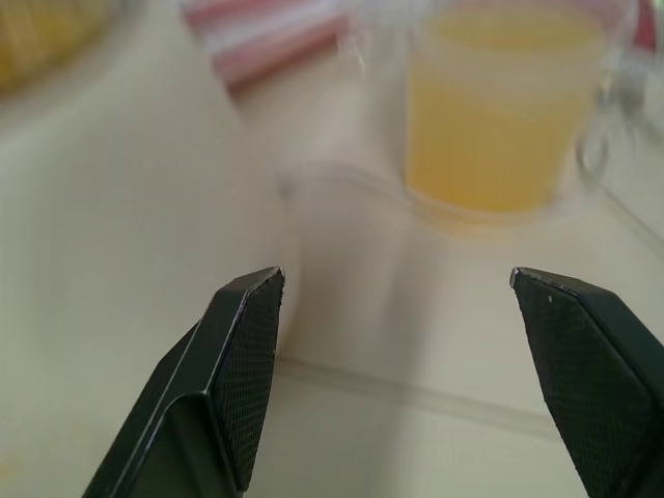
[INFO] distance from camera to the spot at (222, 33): 30.5 centimeters.
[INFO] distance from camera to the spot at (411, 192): 24.5 centimeters.
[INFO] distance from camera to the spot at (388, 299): 21.1 centimeters.
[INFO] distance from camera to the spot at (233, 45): 30.4 centimeters.
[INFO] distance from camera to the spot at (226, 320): 6.9 centimeters.
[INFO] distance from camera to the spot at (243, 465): 6.7 centimeters.
